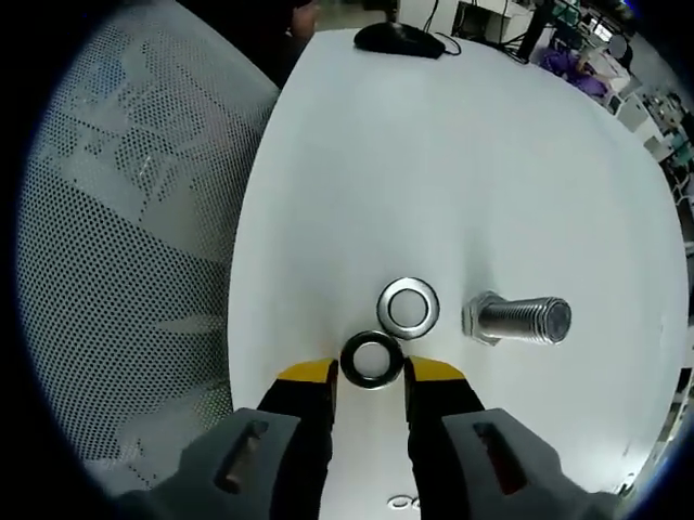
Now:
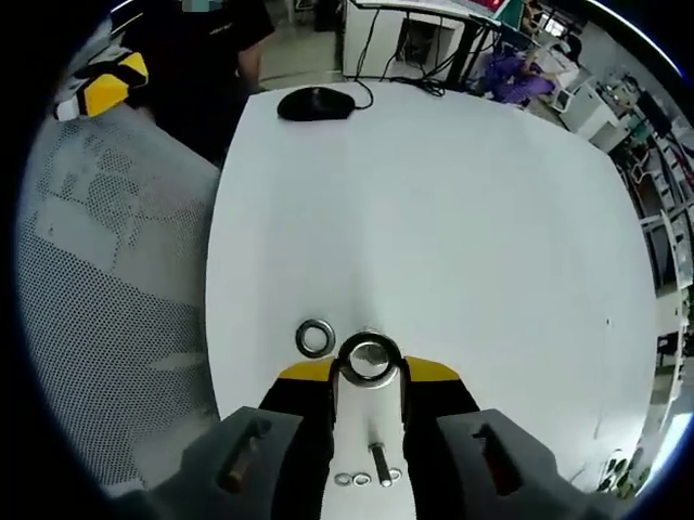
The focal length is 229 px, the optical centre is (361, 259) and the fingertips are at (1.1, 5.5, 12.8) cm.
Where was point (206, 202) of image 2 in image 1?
[257, 122]
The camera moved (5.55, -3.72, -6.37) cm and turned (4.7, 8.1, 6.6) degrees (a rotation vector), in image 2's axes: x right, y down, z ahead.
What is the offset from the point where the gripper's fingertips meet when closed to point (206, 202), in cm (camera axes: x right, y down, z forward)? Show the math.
Same point in image 1: (257, 122)
Lens distortion: too large to triangulate
Depth by eye: about 23.5 cm
Right of the camera: about -19.7 cm
Down from the camera: about -7.3 cm
From the fingertips = (right, down, depth) - fingertips = (-19.7, -7.3, 23.5) - (1.1, 5.5, 12.8) = (-20.8, -12.8, 10.7) cm
Between the fingers? no
